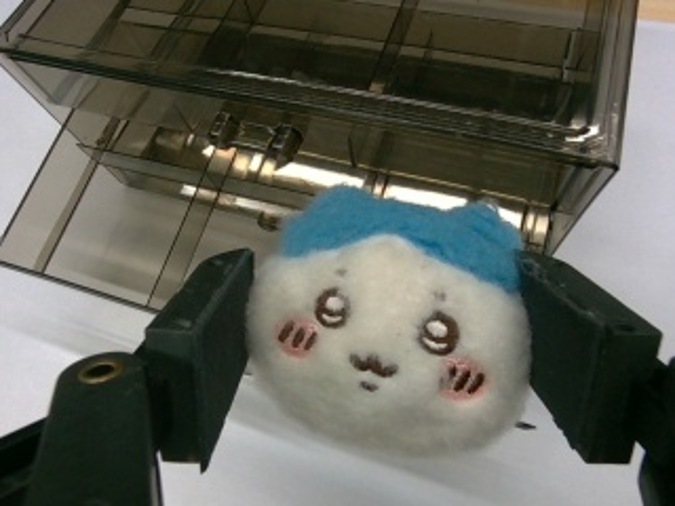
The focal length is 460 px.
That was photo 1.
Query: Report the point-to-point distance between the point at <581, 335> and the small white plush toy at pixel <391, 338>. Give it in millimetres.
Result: approximately 28 mm
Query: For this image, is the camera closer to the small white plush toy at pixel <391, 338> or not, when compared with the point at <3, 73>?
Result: yes
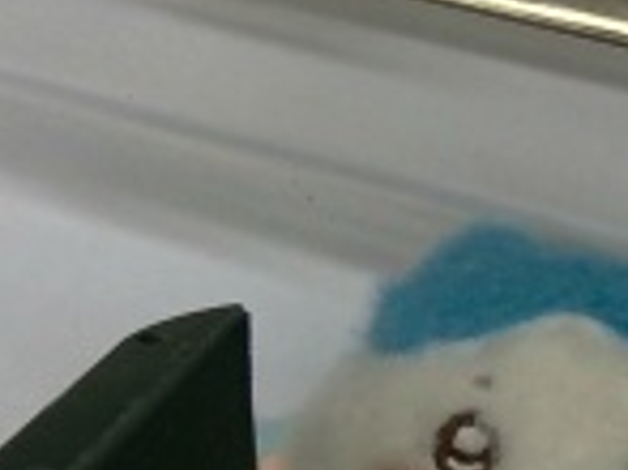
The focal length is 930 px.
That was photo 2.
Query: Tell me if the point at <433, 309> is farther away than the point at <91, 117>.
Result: no
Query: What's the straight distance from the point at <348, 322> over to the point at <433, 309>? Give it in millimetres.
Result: approximately 35 mm
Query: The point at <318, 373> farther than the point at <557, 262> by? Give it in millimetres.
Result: approximately 33 mm
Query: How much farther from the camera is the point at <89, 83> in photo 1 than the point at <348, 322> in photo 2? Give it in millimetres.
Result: 39 mm
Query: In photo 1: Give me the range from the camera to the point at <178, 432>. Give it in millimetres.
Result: approximately 65 mm
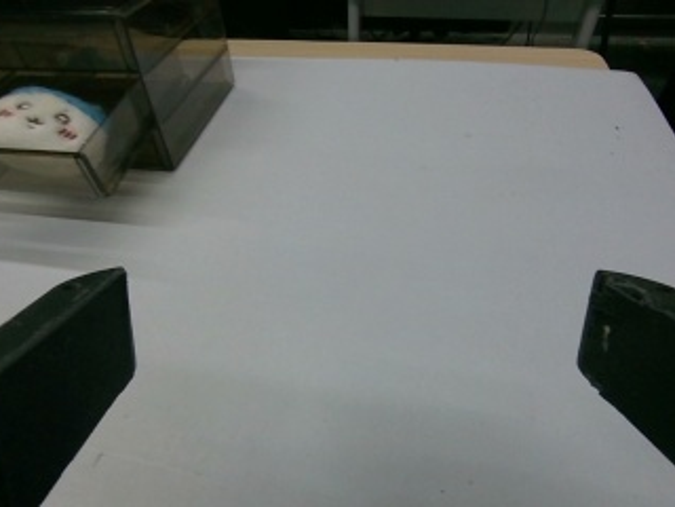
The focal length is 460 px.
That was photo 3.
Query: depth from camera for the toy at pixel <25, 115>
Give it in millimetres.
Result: approximately 236 mm
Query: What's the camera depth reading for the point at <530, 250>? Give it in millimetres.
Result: approximately 250 mm
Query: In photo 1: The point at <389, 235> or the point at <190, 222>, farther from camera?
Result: the point at <190, 222>
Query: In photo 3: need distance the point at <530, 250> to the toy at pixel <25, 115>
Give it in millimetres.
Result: approximately 280 mm
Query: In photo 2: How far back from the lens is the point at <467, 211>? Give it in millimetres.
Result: approximately 140 mm
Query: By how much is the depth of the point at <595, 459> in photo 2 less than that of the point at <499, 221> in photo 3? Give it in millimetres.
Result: 178 mm
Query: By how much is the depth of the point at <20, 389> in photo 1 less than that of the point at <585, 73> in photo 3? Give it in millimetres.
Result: 154 mm
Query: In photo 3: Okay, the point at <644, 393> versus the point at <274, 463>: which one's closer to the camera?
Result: the point at <644, 393>
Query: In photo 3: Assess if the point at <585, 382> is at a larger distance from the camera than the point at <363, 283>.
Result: no
